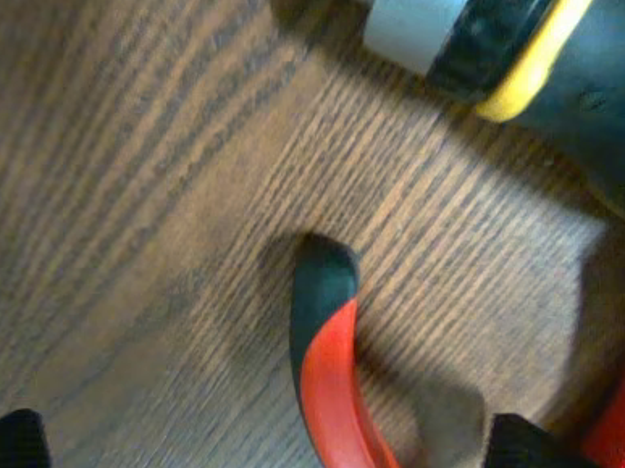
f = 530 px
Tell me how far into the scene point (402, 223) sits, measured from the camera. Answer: It's 9.6 cm away.
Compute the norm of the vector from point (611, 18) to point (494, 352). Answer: I'd say 6.0 cm.
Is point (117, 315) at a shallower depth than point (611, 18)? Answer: No.
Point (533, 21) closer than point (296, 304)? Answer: Yes.
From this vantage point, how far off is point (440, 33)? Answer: Roughly 6.9 cm from the viewpoint.
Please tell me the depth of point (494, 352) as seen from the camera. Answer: Maybe 10.1 cm.
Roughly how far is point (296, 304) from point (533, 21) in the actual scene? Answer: I get 5.6 cm.
